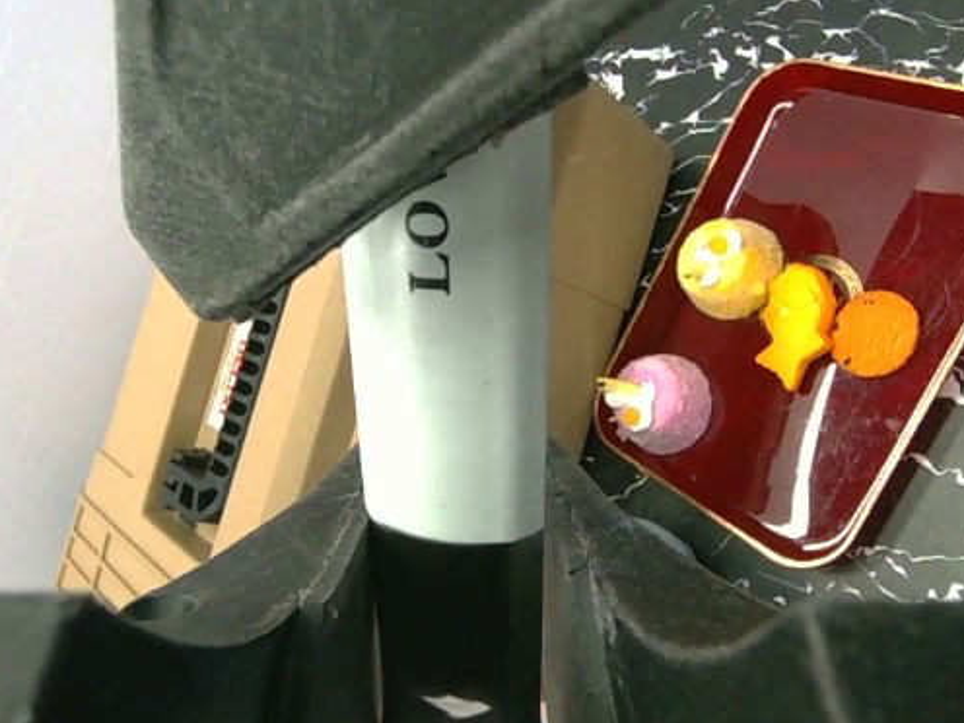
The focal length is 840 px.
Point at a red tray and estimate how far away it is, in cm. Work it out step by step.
Pixel: (891, 168)
Endpoints: (699, 505), (929, 82)
Span in pixels = √((929 − 699)² + (505 − 82)²) = 481 px
True span ≈ 24.1 cm
Distance = focal length × true span / span in pixels = 840 × 24.1 / 481 = 42.1 cm
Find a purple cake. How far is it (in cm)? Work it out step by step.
Pixel: (655, 395)
Endpoints: (616, 422), (709, 383)
Span in pixels = √((709 − 616)² + (422 − 383)²) = 101 px
True span ≈ 5.6 cm
Distance = focal length × true span / span in pixels = 840 × 5.6 / 101 = 46.6 cm
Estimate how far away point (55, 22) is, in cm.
50.8
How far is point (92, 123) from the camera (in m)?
0.532
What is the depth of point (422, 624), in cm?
10.5
